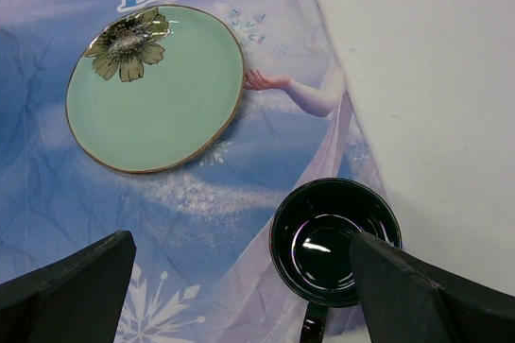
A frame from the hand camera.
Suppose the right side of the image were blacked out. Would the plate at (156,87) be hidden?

No.

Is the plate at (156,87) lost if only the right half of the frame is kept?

Yes.

